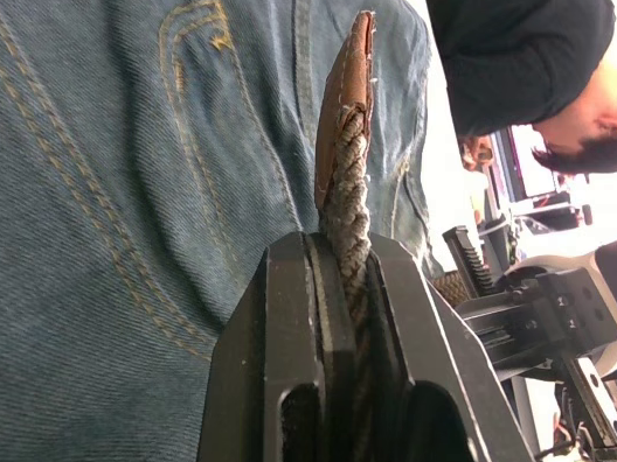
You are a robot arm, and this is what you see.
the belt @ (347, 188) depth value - 8 centimeters
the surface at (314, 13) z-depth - 24 centimeters
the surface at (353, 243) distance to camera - 7 centimeters
